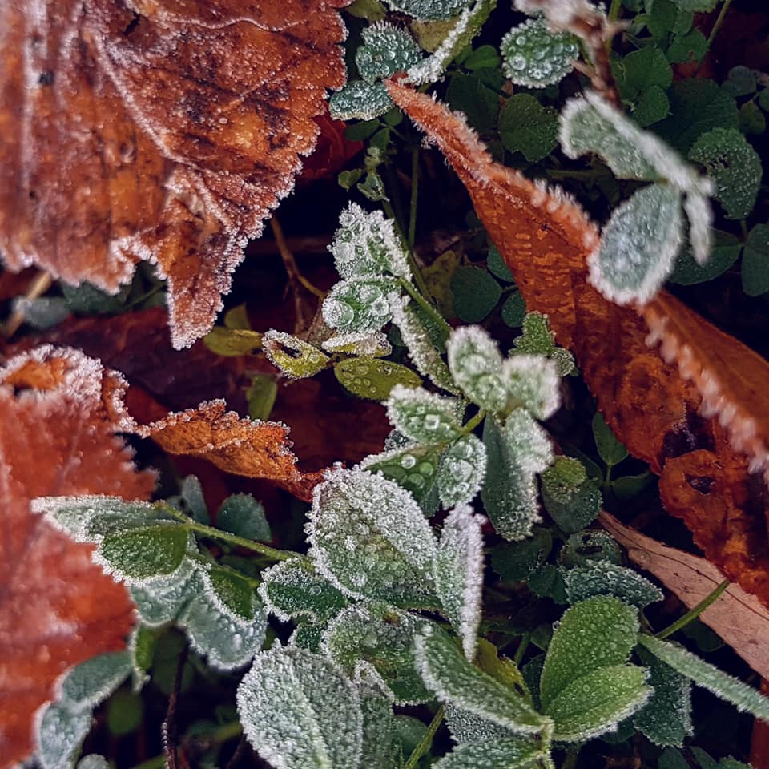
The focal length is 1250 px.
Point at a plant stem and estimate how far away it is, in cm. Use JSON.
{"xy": [693, 612], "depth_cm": 12.5}
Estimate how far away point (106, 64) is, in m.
0.137
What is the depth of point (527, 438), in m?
0.110
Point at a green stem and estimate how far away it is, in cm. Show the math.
Position in the image: (230, 537)
Opposite edges: (158, 506), (307, 559)
Span in the image = sqrt((307 - 158)^2 + (559 - 506)^2) = 158 px
Physical span ≈ 1.6 cm
Depth = focal length * physical span / span in the image = 1250 * 1.6 / 158 = 12.7 cm
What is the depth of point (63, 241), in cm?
14.1
